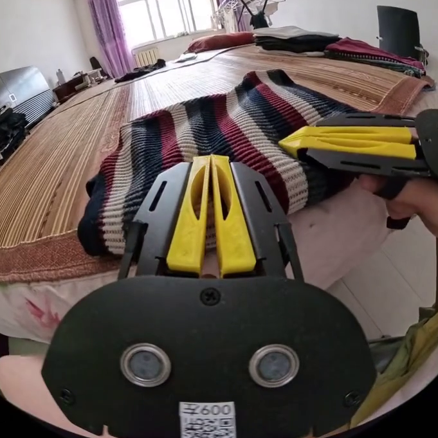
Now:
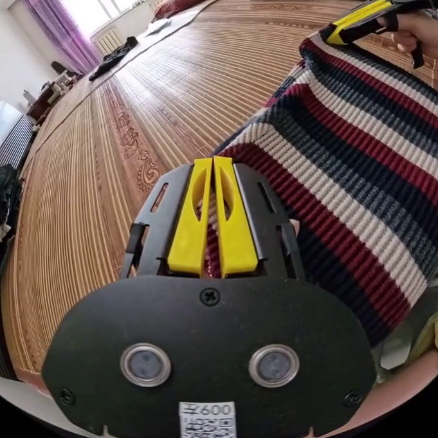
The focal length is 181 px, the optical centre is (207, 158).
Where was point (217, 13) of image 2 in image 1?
[231, 56]
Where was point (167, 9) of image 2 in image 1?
[198, 46]
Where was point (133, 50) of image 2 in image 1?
[158, 69]
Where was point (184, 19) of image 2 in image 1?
[206, 56]
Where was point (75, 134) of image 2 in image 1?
[85, 112]
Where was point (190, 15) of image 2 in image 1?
[212, 54]
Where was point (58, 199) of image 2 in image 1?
[51, 145]
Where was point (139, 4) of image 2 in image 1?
[183, 35]
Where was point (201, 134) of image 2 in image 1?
hidden
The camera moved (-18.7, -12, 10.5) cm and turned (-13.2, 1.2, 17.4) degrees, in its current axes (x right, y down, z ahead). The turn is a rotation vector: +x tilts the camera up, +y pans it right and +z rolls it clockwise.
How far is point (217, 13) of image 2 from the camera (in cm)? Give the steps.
Same point in image 1: (231, 56)
Lens distortion: too large to triangulate
Depth by eye ≈ 86.7 cm
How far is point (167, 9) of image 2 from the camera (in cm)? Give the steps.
Same point in image 1: (198, 46)
Lens distortion: too large to triangulate
Depth by eye ≈ 143.2 cm
